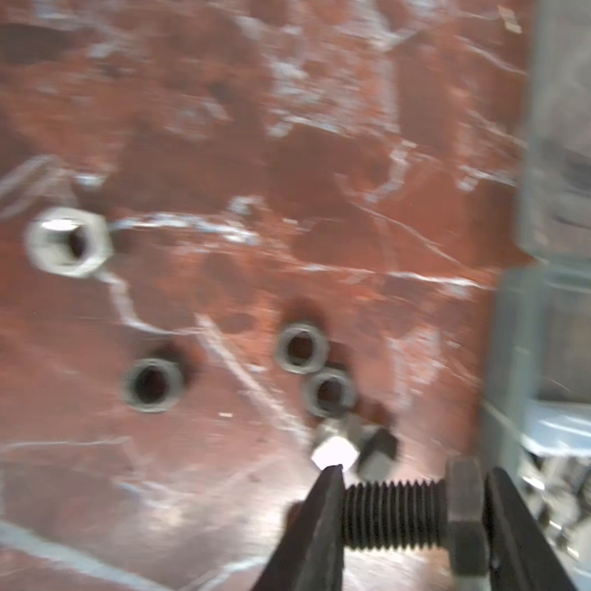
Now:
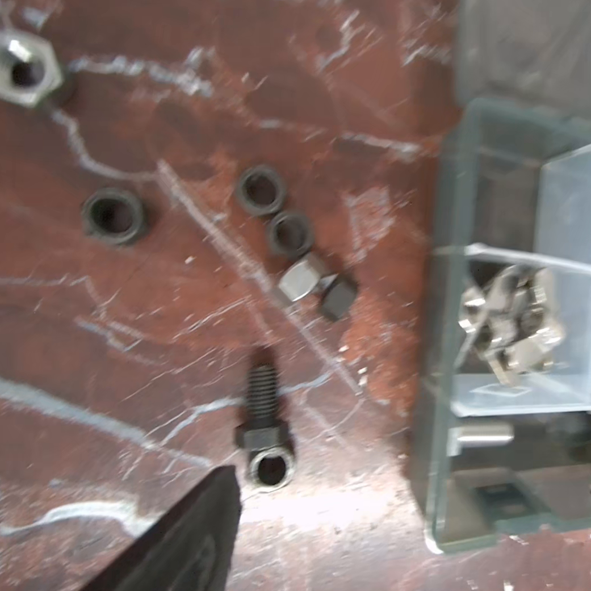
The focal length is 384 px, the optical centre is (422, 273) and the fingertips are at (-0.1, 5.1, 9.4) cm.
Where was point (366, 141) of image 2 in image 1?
[416, 278]
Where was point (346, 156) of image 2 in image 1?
[393, 296]
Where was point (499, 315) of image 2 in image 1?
[559, 490]
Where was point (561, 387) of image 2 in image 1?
out of view
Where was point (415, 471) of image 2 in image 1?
out of view
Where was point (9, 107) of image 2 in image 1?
[59, 277]
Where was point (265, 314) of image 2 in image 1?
[301, 468]
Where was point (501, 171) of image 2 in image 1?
[569, 301]
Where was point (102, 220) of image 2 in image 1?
[142, 389]
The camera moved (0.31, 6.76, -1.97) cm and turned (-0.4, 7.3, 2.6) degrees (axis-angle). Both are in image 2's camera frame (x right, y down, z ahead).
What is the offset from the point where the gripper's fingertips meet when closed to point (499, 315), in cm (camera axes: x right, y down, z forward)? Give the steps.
Match in image 1: (559, 490)
Lens distortion: small
With the camera's turn undone = (559, 490) rotated by (0.4, -7.3, -2.6) degrees = (515, 473)
Shift in y = 473 − 315 = 158 px
Pixels from centre = 473 − 273 = 200 px
Depth = (focal length × move down − pixels from centre × move ahead) ÷ shift = (384 × 6.76 − 200 × (-1.97)) ÷ 158 = (2595.84 − (-394)) ÷ 158 = 2989.84 ÷ 158 = 18.9 cm
Right of the camera = (x − centre x) × depth ÷ focal length = (499 − 422) × 18.9 ÷ 384 = 3.8 cm
Down from the camera = (y − centre y) × depth ÷ focal length = (315 − 273) × 18.9 ÷ 384 = 2.1 cm
Offset = (right, down, depth) − fingertips = (3.8, 2.1, 18.9) − (-0.1, 5.1, 9.4) = (3.9, -3.0, 9.5) cm
Between the fingers? no
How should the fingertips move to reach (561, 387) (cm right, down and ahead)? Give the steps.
Match in image 1: out of view, so can't triangulate
Depth by eye ≈ 19.8 cm
Right of the camera ≈ 7.2 cm
Down from the camera ≈ 5.5 cm
Offset = (right, down, depth) − fingertips = (7.2, 5.5, 19.8) − (-0.1, 5.1, 9.4) = (7.3, 0.4, 10.4) cm
Between the fingers? no
